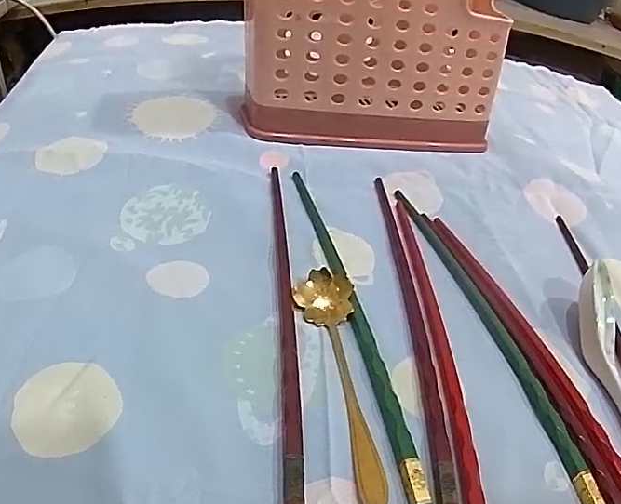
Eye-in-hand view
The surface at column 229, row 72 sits 0.49 metres from the camera.
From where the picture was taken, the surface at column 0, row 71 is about 0.71 metres away.
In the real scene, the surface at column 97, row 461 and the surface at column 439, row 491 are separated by 0.13 metres, point to point.
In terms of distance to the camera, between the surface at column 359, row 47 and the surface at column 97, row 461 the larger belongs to the surface at column 359, row 47.
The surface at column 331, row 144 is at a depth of 0.39 metres.
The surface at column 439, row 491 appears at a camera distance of 0.20 metres.
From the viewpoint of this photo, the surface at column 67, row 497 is 0.18 metres away.
